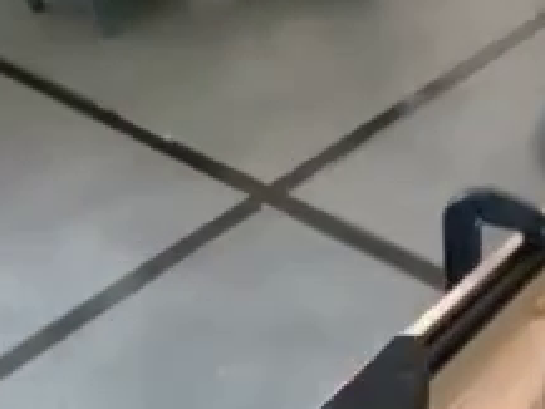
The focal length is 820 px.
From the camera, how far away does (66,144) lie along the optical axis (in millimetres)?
2834

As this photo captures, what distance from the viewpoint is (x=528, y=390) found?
0.51 meters

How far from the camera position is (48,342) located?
199.9cm

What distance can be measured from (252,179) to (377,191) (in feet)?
1.27

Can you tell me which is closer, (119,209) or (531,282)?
(531,282)

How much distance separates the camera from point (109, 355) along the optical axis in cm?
192.3

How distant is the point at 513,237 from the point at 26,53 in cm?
319.3

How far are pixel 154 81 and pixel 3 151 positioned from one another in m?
0.59

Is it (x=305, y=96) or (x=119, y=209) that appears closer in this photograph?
(x=119, y=209)

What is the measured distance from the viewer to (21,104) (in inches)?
123.18

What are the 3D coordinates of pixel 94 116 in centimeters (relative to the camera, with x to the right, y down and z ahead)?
(-59.2, -29.9, 296.6)

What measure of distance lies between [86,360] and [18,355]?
0.571 ft

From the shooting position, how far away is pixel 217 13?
3.61 meters

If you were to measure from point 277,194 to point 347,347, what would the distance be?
2.260ft

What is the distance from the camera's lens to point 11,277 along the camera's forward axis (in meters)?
2.25

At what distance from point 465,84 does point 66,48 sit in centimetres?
166.2

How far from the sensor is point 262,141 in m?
2.64

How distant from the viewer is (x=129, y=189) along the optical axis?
2526 mm

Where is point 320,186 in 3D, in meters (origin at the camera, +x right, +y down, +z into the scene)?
(0.147, -0.050, 2.374)

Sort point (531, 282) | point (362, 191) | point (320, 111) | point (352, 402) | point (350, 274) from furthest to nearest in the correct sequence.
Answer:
1. point (320, 111)
2. point (362, 191)
3. point (350, 274)
4. point (531, 282)
5. point (352, 402)

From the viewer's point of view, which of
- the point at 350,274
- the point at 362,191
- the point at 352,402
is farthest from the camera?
the point at 362,191

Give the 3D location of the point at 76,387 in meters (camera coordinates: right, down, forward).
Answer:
(-0.414, 0.401, 1.855)
